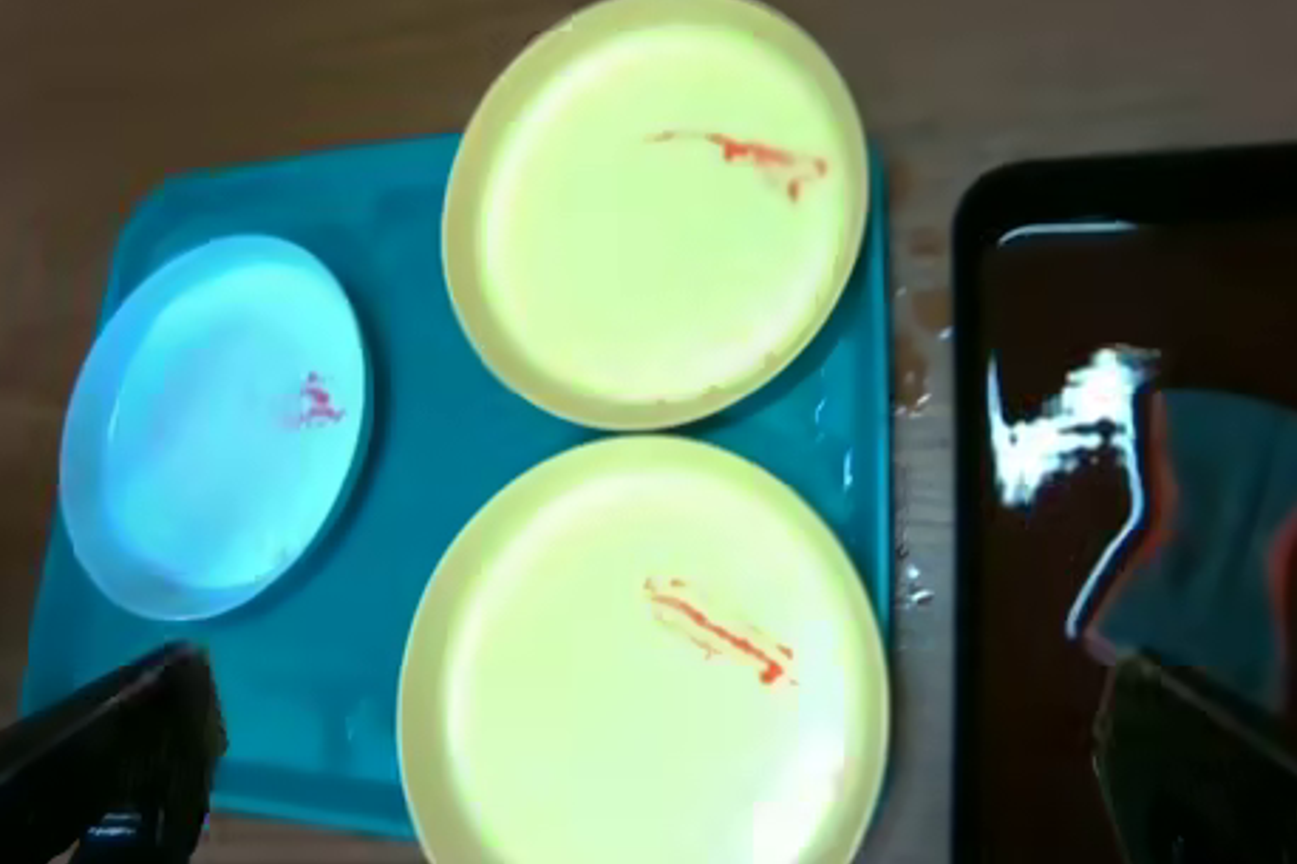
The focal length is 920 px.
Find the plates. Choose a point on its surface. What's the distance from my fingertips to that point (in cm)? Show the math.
Where the fingertips would meet: pixel (652, 693), depth ≈ 9.5 cm
Plates: pixel (641, 658), depth ≈ 34.3 cm
Forward = object depth - fingertip depth = 34.3 - 9.5 = 24.8 cm
Right of the fingertips ≈ -0.5 cm
Down from the fingertips ≈ 7.8 cm
Total distance = √(forward² + right² + down²) = √(24.8² + (-0.5)² + 7.8²) = 26.0 cm
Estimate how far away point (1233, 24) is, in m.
0.342
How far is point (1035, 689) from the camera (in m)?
0.301
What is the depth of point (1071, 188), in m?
0.318
